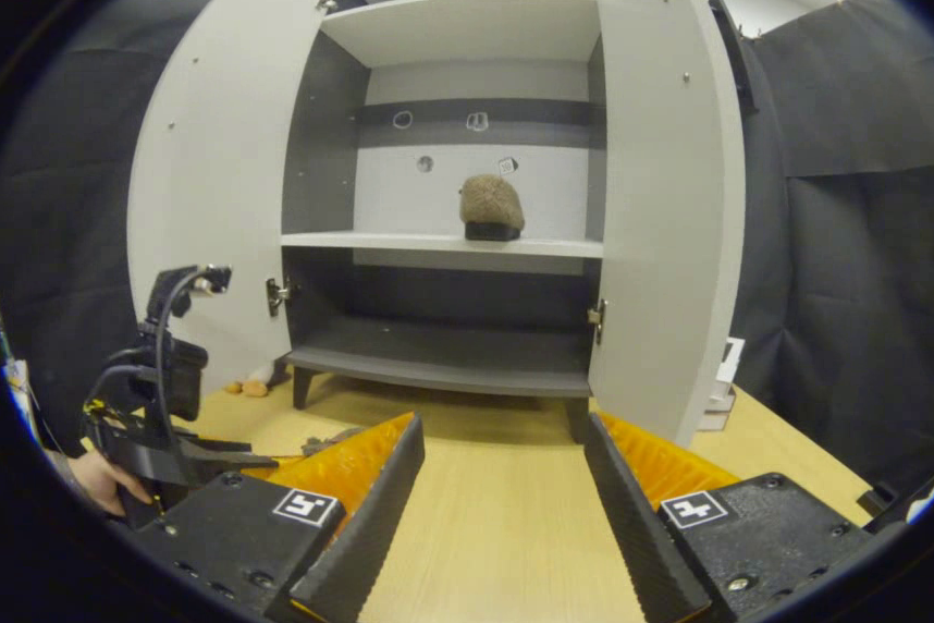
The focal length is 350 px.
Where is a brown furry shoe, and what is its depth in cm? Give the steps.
Pixel: (489, 205)
Opposite edges: (461, 207), (520, 207)
Span in pixels = 520 − 461 = 59 px
Actual span ≈ 6.8 cm
Distance = focal length × actual span ÷ span in pixels = 350 × 6.8 ÷ 59 = 40.3 cm
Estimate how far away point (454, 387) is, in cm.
40.9
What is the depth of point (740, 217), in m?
0.151
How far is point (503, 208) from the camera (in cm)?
37.7
